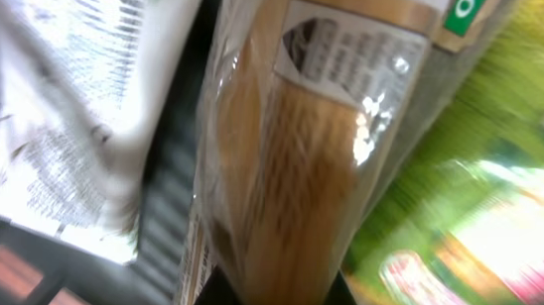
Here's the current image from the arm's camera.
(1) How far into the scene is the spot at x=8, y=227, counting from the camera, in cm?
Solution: 15.2 centimetres.
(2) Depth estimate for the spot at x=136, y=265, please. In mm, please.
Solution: 166 millimetres.
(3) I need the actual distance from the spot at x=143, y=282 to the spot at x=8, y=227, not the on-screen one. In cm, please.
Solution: 7.0 centimetres.
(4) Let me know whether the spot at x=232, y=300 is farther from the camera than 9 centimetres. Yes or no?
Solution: No.
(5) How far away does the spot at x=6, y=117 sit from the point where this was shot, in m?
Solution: 0.125 metres.
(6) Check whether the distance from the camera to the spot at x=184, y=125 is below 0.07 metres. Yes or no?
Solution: No.
